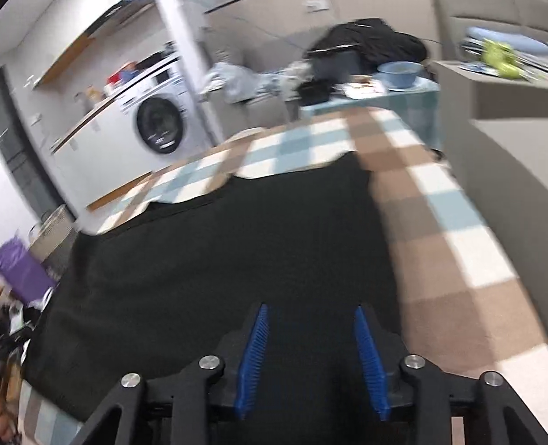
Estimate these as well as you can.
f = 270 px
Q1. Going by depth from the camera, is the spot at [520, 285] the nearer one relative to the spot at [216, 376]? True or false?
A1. False.

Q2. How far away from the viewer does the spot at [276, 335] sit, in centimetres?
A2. 19.2 centimeters.

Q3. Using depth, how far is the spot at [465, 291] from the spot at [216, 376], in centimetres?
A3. 19.8 centimeters.

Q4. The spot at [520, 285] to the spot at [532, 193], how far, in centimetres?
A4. 9.4 centimeters.

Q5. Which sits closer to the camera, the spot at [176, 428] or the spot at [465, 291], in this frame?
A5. The spot at [176, 428].

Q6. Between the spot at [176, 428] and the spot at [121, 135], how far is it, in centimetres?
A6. 298.1 centimeters.

